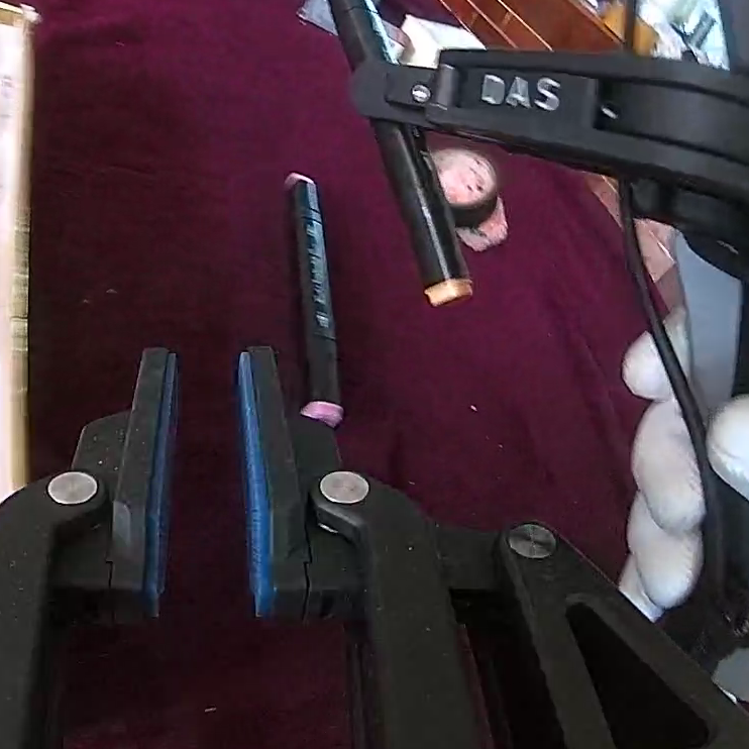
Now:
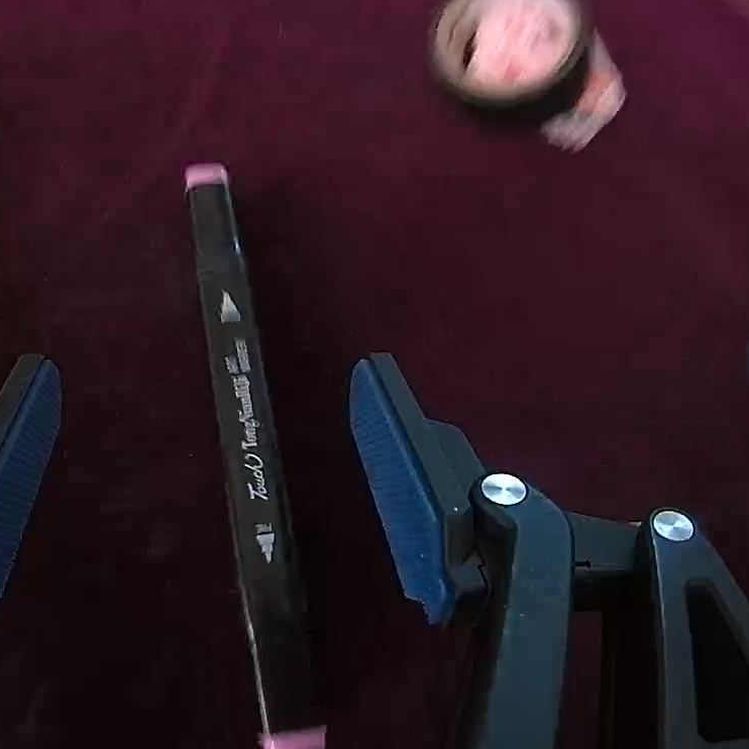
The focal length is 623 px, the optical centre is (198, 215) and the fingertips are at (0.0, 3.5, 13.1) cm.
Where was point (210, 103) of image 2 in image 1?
[296, 151]
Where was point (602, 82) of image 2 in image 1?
[495, 222]
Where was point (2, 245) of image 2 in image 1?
[176, 166]
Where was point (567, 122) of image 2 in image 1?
[471, 233]
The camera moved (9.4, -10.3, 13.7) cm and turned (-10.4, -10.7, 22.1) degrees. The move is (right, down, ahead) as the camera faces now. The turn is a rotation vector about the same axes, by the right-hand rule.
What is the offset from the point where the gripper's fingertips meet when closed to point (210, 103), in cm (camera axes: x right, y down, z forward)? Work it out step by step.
Same point in image 1: (296, 151)
Lens distortion: small
Without the rotation = (296, 151) rotated by (10.4, 10.7, -22.1) degrees = (367, -29)
Parallax in x = 367 - 210 = 157 px
Pixels from centre = 367 - 198 = 169 px
Depth = (focal length * move right - pixels from centre * move ahead) / parallax = (623 * 9.4 - 169 * 13.7) / 157 = (5856.2 - 2315.3) / 157 = 3540.9 / 157 = 22.6 cm
Right of the camera = (x - centre x) * depth / focal length = (210 - 198) * 22.6 / 623 = 0.4 cm
Down from the camera = (y - centre y) * depth / focal length = (103 - 215) * 22.6 / 623 = -4.1 cm
Offset = (right, down, depth) - fingertips = (0.4, -4.1, 22.6) - (0.0, 3.5, 13.1) = (0.4, -7.6, 9.5) cm
Is that point where the fingertips would close? no
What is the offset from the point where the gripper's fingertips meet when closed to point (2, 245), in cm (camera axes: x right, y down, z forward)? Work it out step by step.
Same point in image 1: (176, 166)
Lens distortion: small
Without the rotation = (176, 166) rotated by (10.4, 10.7, -22.1) degrees = (252, 41)
Parallax in x = 252 - 2 = 250 px
Pixels from centre = 252 - 198 = 54 px
Depth = (focal length * move right - pixels from centre * move ahead) / parallax = (623 * 9.4 - 54 * 13.7) / 250 = (5856.2 - 739.8) / 250 = 5116.4 / 250 = 20.5 cm
Right of the camera ~ -6.7 cm
Down from the camera ~ 1.0 cm
Offset = (right, down, depth) - fingertips = (-6.7, 1.0, 20.5) - (0.0, 3.5, 13.1) = (-6.7, -2.5, 7.4) cm
Is that point where the fingertips would close? no
